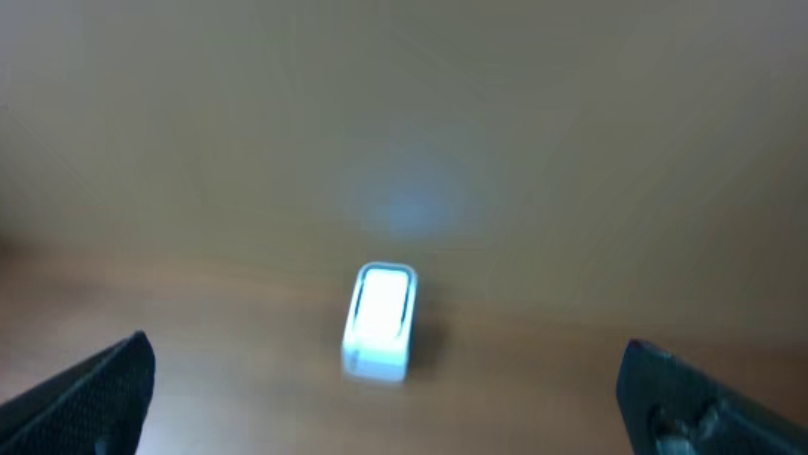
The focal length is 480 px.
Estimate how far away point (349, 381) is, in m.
0.663
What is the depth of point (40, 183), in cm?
86.5
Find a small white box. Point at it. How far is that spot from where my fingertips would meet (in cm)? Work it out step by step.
Where the fingertips would meet: pixel (384, 363), depth ≈ 9.5 cm
Small white box: pixel (376, 345), depth ≈ 64.1 cm
Forward = object depth − fingertip depth = 64.1 − 9.5 = 54.6 cm
Right of the fingertips ≈ -1.2 cm
Down from the fingertips ≈ 17.7 cm
Total distance = √(forward² + right² + down²) = √(54.6² + (-1.2)² + 17.7²) = 57.4 cm
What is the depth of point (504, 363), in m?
0.670
